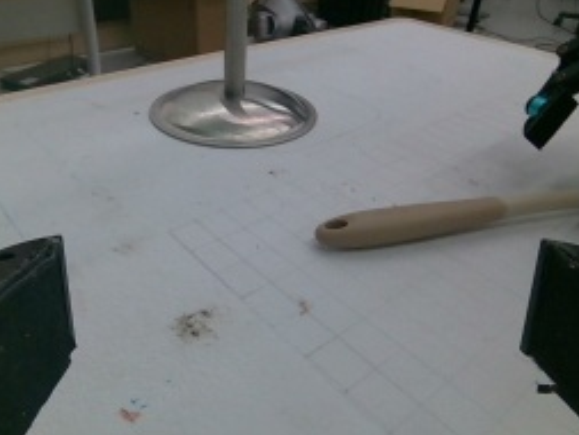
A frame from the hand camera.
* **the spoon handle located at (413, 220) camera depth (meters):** 0.302
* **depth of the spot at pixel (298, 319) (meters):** 0.246
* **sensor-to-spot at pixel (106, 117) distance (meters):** 0.427
